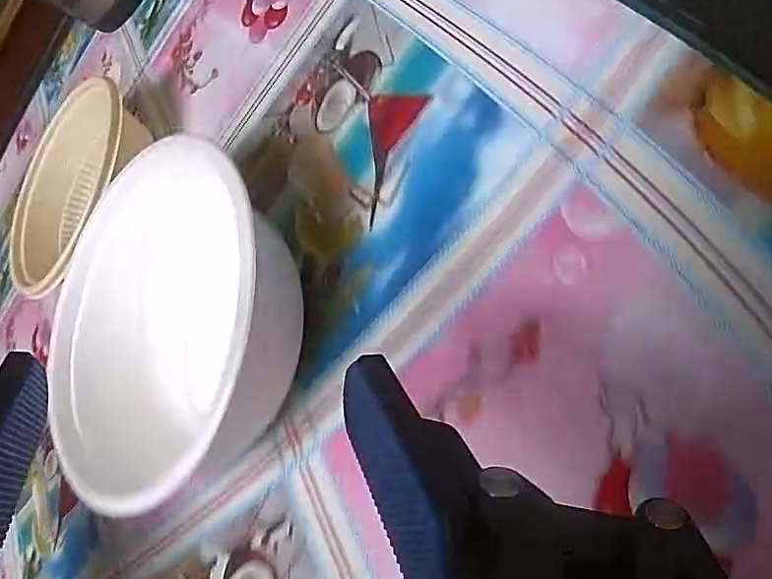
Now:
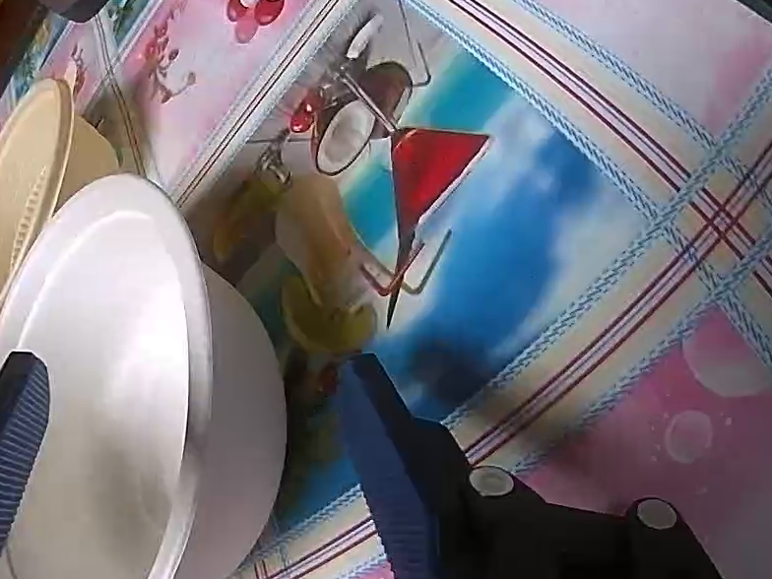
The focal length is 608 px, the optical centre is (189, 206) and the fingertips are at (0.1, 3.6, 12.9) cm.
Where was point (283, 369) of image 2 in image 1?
[300, 271]
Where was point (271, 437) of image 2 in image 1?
[292, 324]
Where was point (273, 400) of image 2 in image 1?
[293, 296]
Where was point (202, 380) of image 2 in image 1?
[247, 280]
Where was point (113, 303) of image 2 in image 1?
[174, 230]
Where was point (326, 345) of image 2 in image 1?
[328, 250]
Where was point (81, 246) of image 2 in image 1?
[142, 198]
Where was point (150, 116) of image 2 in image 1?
[180, 105]
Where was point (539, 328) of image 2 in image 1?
[467, 213]
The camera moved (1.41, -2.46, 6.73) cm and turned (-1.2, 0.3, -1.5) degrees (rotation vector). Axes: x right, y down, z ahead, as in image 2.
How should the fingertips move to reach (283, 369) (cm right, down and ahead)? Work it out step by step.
Same point in image 1: (300, 271)
Lens distortion: small
With the camera's turn undone = (300, 271) rotated by (1.2, -0.3, 1.5) degrees = (295, 261)
Parallax in y = 261 - 369 = -108 px
Pixels from centre = 261 - 206 = 55 px
Depth = (focal length * move down - pixels from centre * move ahead) / parallax = (608 * (-2.46) - 55 * 6.73) / (-108) = (-1495.68 - 370.15) / (-108) = -1865.83 / (-108) = 17.3 cm
Right of the camera: about 2.8 cm
Down from the camera: about 4.8 cm
Offset = (right, down, depth) - fingertips = (2.8, 4.8, 17.3) - (0.1, 3.6, 12.9) = (2.7, 1.2, 4.4) cm
Between the fingers? no
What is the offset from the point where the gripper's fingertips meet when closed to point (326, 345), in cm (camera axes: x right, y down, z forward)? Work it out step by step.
Same point in image 1: (328, 250)
Lens distortion: small
With the camera's turn undone = (328, 250) rotated by (1.2, -0.3, 1.5) degrees = (323, 241)
Parallax in y = 241 - 345 = -104 px
Pixels from centre = 241 - 206 = 35 px
Depth = (focal length * move down - pixels from centre * move ahead) / parallax = (608 * (-2.46) - 35 * 6.73) / (-104) = (-1495.68 - 235.55) / (-104) = -1731.23 / (-104) = 16.6 cm
Right of the camera: about 3.9 cm
Down from the camera: about 4.0 cm
Offset = (right, down, depth) - fingertips = (3.9, 4.0, 16.6) - (0.1, 3.6, 12.9) = (3.8, 0.4, 3.7) cm
Between the fingers? no
